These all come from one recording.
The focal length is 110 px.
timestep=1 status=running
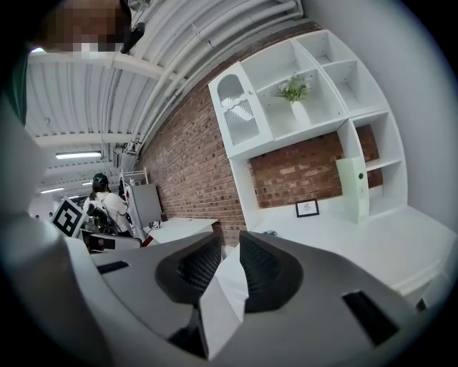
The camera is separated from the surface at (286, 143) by 64.3 cm.
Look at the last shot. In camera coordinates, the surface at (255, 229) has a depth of 70.7 cm.
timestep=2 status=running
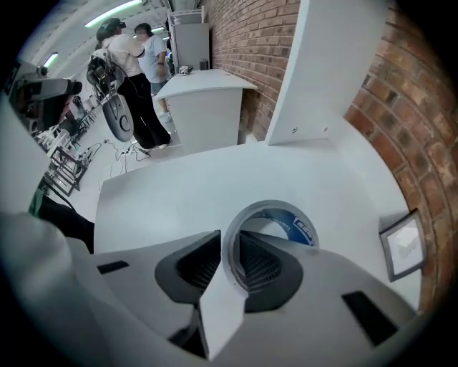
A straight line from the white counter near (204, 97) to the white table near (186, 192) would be 64.8 cm long.
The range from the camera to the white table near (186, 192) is 16.6 cm.
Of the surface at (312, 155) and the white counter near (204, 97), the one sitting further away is the white counter near (204, 97).
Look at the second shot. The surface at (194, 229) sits 13.9 cm from the camera.
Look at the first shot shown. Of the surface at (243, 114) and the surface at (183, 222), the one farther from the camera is the surface at (183, 222).
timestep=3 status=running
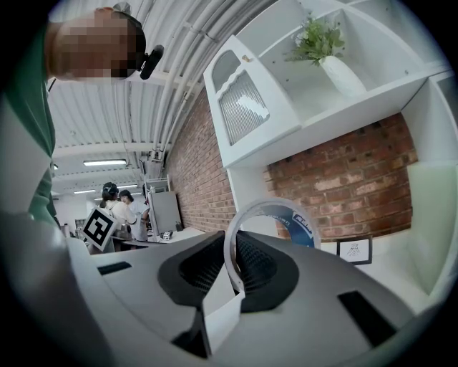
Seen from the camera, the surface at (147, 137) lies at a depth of 229.1 cm.
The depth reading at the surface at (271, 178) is 62.8 cm.
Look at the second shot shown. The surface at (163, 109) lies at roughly 154.9 cm from the camera.
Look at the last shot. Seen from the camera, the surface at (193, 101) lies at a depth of 142.3 cm.
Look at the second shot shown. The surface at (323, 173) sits 20.0 cm from the camera.
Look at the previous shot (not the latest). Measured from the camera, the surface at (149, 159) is 109.4 cm away.
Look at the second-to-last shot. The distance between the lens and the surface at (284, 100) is 14.0 cm.
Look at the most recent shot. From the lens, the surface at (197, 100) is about 133.7 cm away.
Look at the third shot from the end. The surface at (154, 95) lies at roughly 113.4 cm from the camera.
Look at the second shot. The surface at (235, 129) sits 82.3 cm from the camera.
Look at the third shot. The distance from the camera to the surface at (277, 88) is 22.7 cm.
